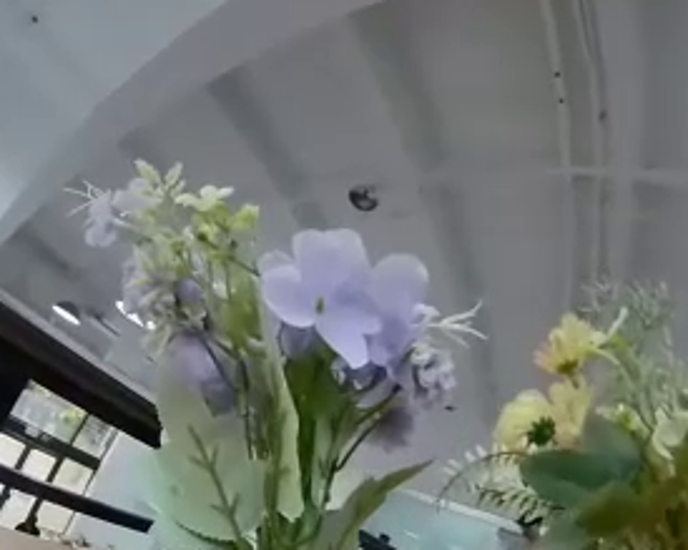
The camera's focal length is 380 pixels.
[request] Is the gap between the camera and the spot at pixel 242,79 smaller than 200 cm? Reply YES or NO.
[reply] NO
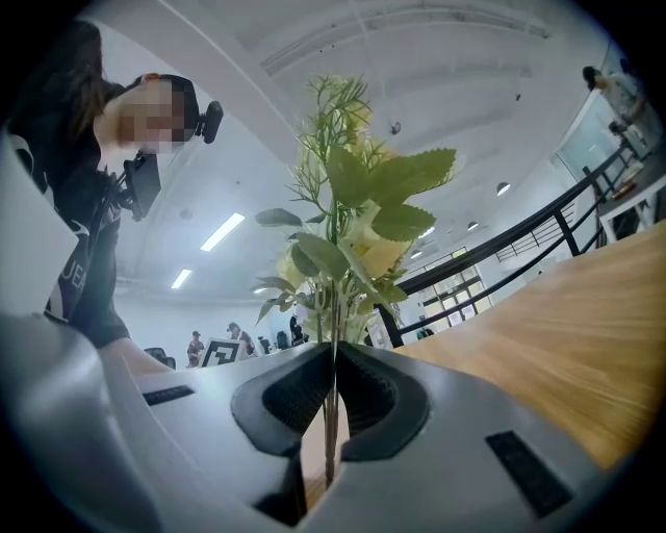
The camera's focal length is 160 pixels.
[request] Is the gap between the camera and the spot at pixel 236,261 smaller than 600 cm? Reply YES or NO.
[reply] YES
